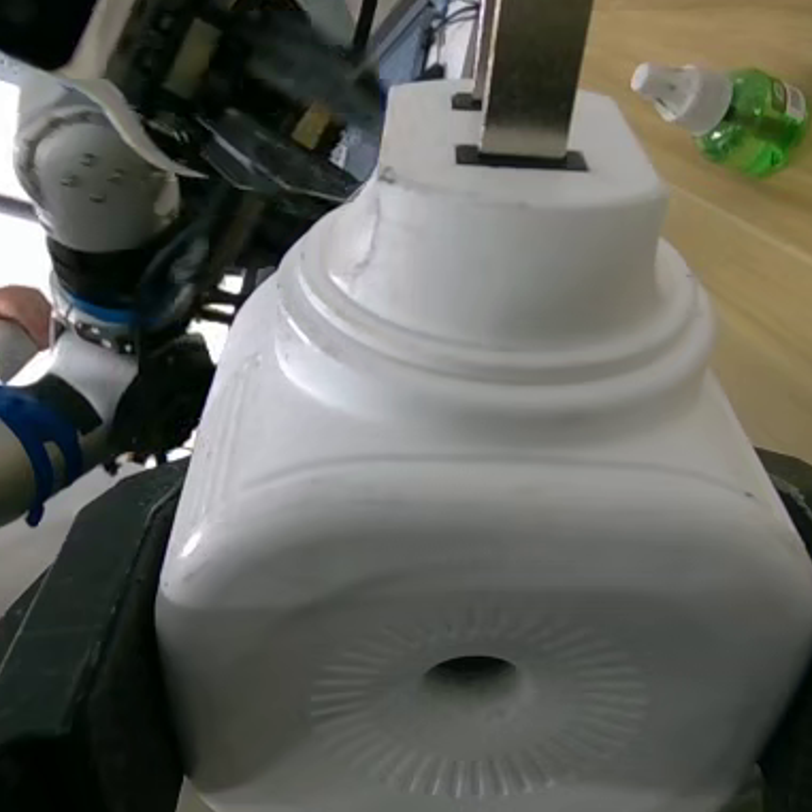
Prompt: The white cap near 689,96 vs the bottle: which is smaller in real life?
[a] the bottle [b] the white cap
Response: b

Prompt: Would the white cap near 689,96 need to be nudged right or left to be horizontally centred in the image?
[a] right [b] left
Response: b

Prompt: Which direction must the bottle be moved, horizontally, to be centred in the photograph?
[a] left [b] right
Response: a

